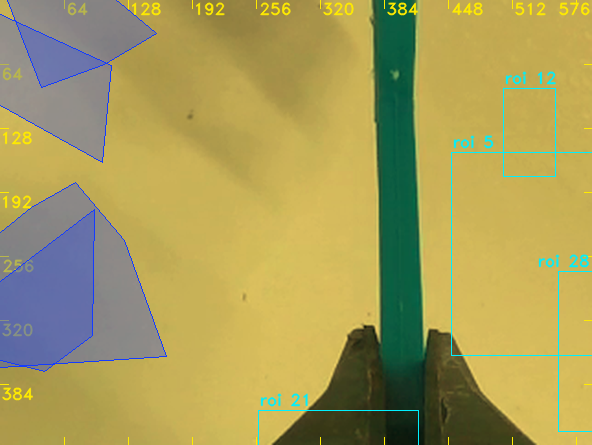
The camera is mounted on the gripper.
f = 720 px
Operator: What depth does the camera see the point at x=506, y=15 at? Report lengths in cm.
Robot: 26.3
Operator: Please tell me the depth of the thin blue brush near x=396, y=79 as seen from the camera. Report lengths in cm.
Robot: 13.7
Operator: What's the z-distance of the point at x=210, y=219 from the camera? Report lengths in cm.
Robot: 28.0
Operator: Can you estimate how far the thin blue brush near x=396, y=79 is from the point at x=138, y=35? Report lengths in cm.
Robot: 15.5
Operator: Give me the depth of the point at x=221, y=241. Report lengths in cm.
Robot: 28.2
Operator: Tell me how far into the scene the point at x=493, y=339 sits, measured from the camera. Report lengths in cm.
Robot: 28.9
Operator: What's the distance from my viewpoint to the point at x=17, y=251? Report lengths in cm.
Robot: 28.4
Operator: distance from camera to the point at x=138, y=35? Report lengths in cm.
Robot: 26.8
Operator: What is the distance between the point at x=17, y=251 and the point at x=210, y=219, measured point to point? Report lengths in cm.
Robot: 7.1
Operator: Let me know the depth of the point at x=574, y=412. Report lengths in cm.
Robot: 29.5
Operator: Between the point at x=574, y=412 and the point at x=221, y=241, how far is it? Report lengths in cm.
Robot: 16.7
